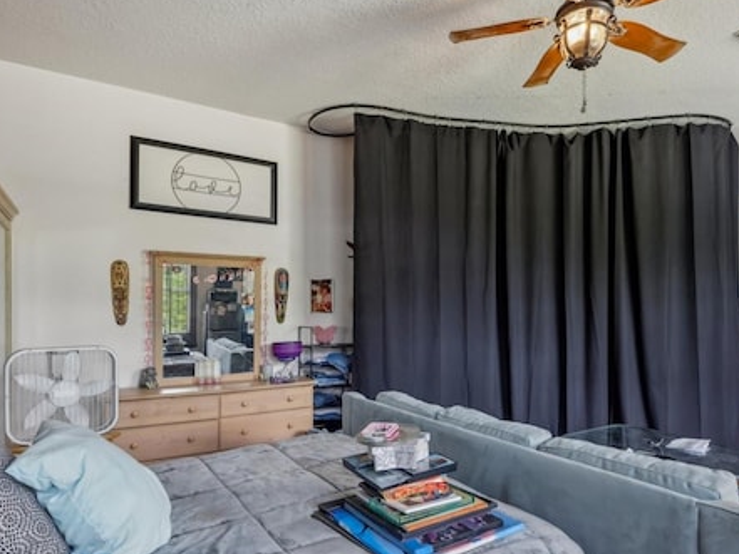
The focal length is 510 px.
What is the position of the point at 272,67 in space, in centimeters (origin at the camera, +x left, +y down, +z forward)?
(55, -121, 311)

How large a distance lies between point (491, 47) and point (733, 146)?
2389 mm

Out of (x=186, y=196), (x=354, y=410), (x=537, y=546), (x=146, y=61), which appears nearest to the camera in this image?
(x=537, y=546)

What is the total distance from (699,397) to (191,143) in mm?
4079

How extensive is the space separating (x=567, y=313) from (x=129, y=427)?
3.06 meters

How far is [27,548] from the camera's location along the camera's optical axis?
1.09 meters

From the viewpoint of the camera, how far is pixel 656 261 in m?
3.69

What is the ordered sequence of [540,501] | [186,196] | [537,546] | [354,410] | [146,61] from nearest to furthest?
1. [537,546]
2. [540,501]
3. [354,410]
4. [146,61]
5. [186,196]

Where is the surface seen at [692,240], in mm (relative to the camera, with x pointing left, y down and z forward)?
(-2422, -275, 3634)

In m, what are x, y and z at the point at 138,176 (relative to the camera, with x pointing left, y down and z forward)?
(1.48, -0.64, 3.49)

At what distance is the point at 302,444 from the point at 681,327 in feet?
9.91

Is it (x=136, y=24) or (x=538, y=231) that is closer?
(x=136, y=24)

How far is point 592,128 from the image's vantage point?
394cm

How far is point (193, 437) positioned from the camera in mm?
3155

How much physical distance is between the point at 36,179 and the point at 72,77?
667mm

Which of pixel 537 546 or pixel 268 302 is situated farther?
pixel 268 302

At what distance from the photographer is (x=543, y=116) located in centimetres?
373

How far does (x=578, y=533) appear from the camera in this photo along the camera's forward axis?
1499 mm

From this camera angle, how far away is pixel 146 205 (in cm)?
350

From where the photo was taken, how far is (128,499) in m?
1.28

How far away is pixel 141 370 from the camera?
340 centimetres

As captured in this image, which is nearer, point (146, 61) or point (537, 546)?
point (537, 546)

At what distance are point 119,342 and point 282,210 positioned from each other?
1429 millimetres
